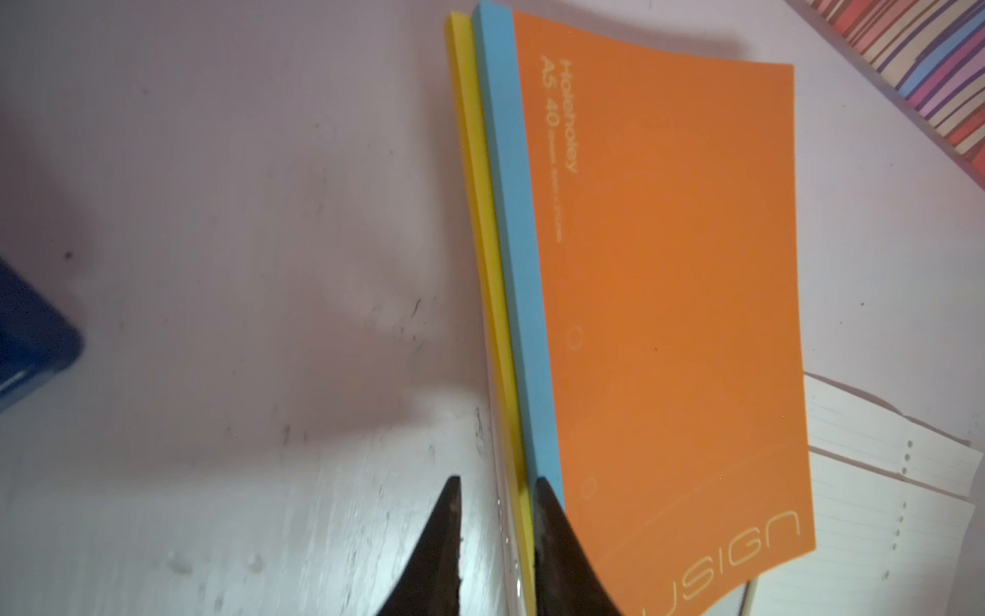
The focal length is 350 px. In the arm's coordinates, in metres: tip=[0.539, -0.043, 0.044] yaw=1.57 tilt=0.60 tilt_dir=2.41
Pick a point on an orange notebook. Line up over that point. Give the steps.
Orange notebook: at (641, 144)
Where the gripper would land: (463, 456)
Error right in the picture ≈ 0.053 m
Error up in the picture ≈ 0.099 m
Picture right, in the arm's axes = (cos(yaw), sin(yaw)) = (cos(1.57), sin(1.57)) = (0.001, 1.000)
Picture up, in the arm's axes = (-sin(yaw), cos(yaw)) = (-1.000, 0.001)
Move = error right × picture right + error up × picture up = 0.053 × (0.001, 1.000) + 0.099 × (-1.000, 0.001) = (-0.099, 0.053) m
Goal = tip + move = (0.539, -0.043) + (-0.099, 0.053) = (0.440, 0.010) m
Length of the move = √((-0.099)² + 0.053²) = 0.112 m
Lined up to begin with (within 0.02 m)? 0.112 ≥ 0.02, so no
